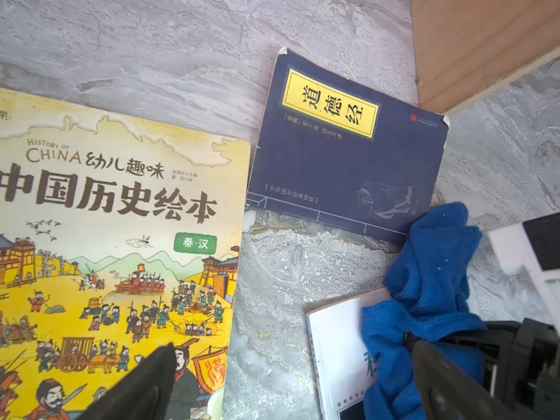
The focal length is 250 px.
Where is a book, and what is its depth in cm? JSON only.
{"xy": [350, 152], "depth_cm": 23.3}
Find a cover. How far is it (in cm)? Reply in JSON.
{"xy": [345, 364], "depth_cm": 22.3}
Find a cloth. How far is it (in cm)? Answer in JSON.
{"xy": [425, 309], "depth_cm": 20.9}
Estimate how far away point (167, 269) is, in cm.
18.5
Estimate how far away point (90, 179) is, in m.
0.18
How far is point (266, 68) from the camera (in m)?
0.23
